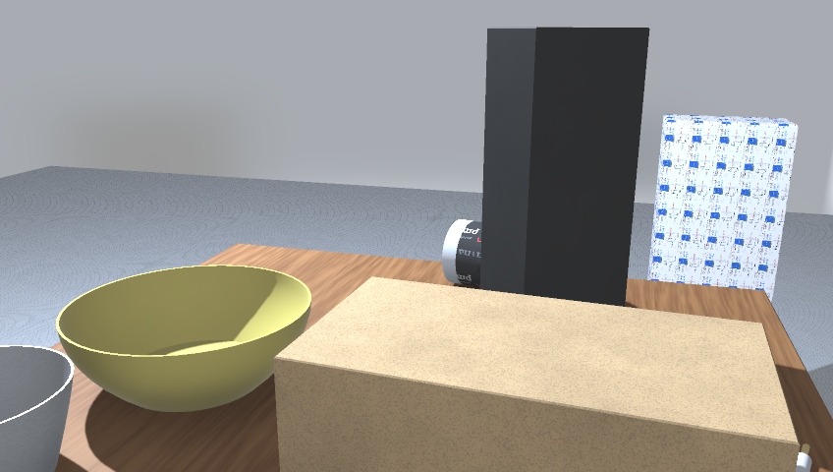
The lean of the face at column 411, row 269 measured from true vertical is 90 degrees.
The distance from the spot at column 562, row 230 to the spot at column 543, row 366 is 190 millimeters.
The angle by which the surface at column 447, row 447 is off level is 90 degrees.
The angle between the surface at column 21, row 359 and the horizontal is 77 degrees.
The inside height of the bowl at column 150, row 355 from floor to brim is 54 millimeters.
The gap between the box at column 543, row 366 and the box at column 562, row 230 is 70 millimeters.
